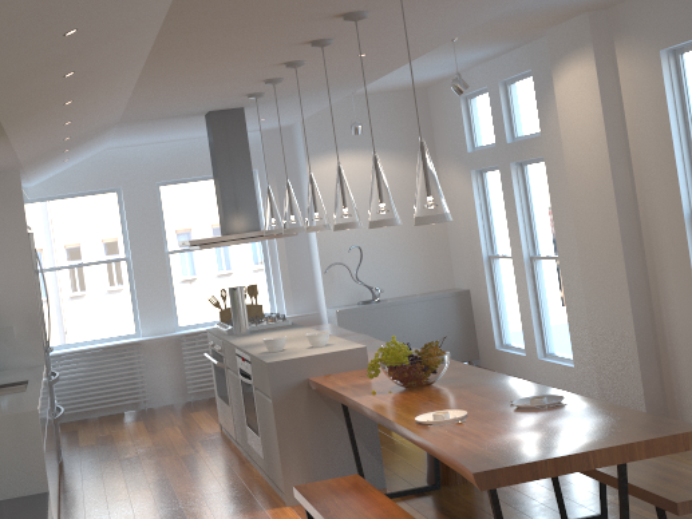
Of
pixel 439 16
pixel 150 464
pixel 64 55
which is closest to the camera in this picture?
pixel 64 55

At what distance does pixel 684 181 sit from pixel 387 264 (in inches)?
181

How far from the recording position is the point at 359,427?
6979 millimetres

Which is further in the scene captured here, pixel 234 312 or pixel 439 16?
pixel 234 312

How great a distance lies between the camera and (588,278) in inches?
330

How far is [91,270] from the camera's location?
11.5 metres

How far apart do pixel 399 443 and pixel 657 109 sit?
2836 mm

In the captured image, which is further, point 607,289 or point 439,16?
point 607,289

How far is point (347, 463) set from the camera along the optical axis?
696 cm

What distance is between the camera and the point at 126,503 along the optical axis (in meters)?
7.52

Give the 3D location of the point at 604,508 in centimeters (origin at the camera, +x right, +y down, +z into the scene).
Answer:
(123, 119, 581)

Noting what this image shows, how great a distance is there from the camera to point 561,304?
30.9ft

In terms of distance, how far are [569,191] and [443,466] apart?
2504 millimetres

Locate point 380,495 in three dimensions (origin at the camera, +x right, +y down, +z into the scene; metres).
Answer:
(0.15, 1.02, 5.24)

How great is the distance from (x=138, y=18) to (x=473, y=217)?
22.0ft

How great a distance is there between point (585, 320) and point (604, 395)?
2.11ft

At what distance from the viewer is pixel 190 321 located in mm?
11705

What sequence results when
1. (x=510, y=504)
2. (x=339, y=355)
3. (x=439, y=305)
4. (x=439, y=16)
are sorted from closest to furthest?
1. (x=439, y=16)
2. (x=510, y=504)
3. (x=339, y=355)
4. (x=439, y=305)

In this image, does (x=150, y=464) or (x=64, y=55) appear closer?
(x=64, y=55)

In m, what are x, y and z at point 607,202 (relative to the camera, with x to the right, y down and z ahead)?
(1.73, -0.38, 7.92)

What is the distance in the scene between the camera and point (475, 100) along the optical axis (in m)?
10.6

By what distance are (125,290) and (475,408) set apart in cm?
689

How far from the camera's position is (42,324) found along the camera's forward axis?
8.89 metres
